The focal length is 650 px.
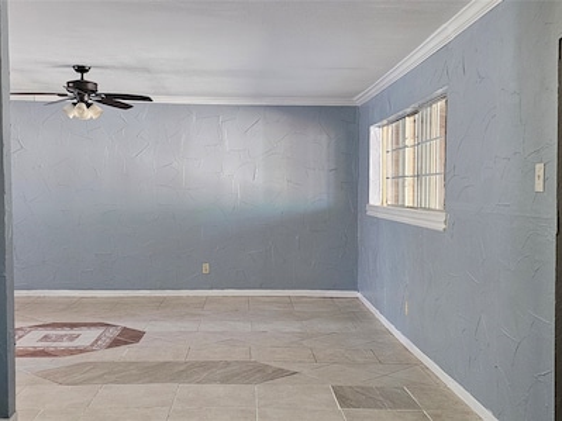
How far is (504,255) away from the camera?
10.2 feet

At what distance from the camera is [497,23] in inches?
125

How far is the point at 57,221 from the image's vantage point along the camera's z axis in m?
7.12

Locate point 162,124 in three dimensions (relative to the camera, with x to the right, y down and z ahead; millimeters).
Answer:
(-1304, -947, 7113)

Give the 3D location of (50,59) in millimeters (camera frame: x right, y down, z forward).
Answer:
(-1753, -1144, 4872)

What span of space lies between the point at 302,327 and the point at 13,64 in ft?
10.6

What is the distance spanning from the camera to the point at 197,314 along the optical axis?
624 cm

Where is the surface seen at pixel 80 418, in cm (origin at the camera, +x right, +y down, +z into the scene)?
(-105, 109, 337)

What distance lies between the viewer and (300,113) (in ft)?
23.8

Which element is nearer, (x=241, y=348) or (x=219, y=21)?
(x=219, y=21)

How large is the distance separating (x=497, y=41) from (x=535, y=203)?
89 centimetres

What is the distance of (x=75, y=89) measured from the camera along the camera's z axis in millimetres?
4897

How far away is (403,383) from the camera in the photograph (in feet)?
13.3

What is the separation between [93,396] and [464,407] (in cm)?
209

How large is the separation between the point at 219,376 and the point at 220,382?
122 mm

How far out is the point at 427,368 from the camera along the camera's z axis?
4.39 metres

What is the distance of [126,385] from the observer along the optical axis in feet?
12.9

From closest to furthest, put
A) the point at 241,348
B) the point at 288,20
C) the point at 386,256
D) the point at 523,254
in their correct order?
the point at 523,254 < the point at 288,20 < the point at 241,348 < the point at 386,256

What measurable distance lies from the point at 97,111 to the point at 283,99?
2.55 meters

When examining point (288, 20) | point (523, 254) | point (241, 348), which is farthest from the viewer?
point (241, 348)

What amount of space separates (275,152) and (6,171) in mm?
4443

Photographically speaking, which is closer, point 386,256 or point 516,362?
point 516,362

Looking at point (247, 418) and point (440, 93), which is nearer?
point (247, 418)
